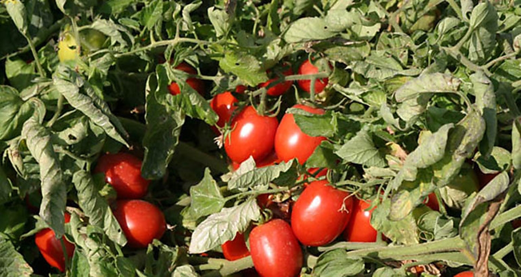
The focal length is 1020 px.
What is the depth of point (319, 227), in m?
0.92
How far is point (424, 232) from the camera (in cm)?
89.4
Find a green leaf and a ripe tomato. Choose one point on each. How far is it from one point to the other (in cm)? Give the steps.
Green leaf: pixel (47, 175), depth ≈ 87.2 cm
Ripe tomato: pixel (320, 213), depth ≈ 91.0 cm
Gap in the image plane ≈ 23.8 cm
Depth gap = 91.0 - 87.2 = 3.8 cm
Total distance = √(gap in the image plane² + depth gap²) = √(23.8² + 3.8²) = 24.1 cm
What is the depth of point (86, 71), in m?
0.97
